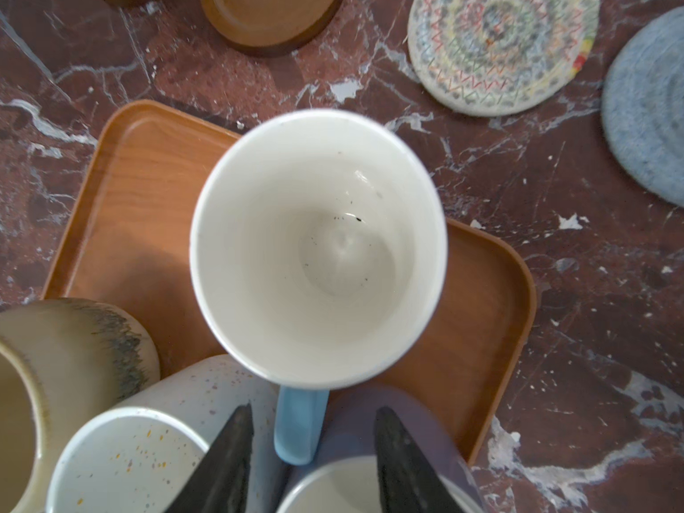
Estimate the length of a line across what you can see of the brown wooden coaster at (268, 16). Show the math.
True span ~ 9.0 cm
Opposite edges: (207, 17), (331, 17)
Span in the image = 331 - 207 = 124 px
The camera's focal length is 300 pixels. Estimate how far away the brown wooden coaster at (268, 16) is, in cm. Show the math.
Distance from the camera = focal length * true span / span in the image = 300 * 9.0 / 124 = 21.8 cm
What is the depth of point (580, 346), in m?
0.171
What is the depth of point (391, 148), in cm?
9.3
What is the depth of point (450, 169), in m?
0.189
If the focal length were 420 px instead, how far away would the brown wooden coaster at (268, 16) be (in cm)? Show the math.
Distance from the camera = focal length * true span / span in the image = 420 * 9.0 / 124 = 30.5 cm
